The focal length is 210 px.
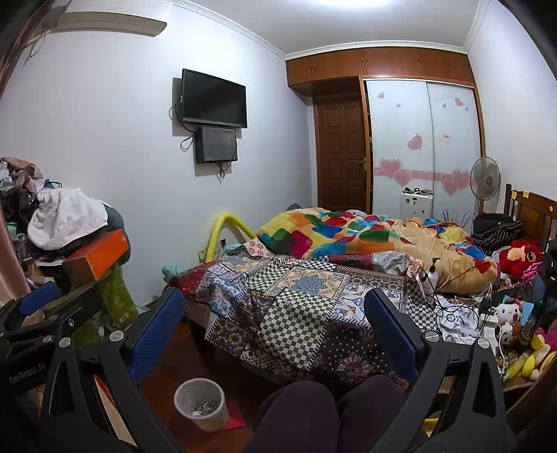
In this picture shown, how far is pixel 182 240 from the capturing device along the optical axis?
1.476 meters

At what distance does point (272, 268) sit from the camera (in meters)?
0.904

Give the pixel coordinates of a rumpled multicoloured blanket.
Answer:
(348,233)

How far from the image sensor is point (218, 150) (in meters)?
1.561

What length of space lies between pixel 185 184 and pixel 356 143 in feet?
8.184

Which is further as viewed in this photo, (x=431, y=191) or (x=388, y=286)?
(x=431, y=191)

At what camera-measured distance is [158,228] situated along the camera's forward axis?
129.5cm

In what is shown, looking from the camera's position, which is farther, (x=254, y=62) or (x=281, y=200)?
(x=281, y=200)

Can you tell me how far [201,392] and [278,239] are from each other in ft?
2.875

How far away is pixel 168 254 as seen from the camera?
4.541ft

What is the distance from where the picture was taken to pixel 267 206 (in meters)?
2.362

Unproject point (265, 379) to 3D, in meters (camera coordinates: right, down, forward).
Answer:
(-0.027, 0.676, 0.813)

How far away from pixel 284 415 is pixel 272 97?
2711 millimetres

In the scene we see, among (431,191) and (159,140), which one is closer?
(159,140)

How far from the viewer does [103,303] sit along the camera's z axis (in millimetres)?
619

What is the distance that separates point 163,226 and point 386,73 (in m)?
2.804

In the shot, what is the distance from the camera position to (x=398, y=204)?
2186 millimetres

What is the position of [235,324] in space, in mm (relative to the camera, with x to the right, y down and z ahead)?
(-122, 313, 665)
